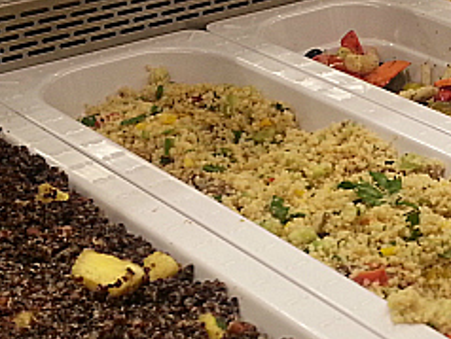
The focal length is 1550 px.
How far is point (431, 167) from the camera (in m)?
0.733
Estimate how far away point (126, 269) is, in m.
0.627
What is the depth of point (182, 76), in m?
0.836
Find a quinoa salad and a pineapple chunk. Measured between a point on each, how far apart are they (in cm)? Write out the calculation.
Quinoa salad: at (446, 256), depth ≈ 67.3 cm
Pineapple chunk: at (107, 273), depth ≈ 62.4 cm
Offset across the image ≈ 13.7 cm
Depth offset = 67.3 - 62.4 = 4.9 cm
Total distance = √(offset across the image² + depth offset²) = √(13.7² + 4.9²) = 14.5 cm
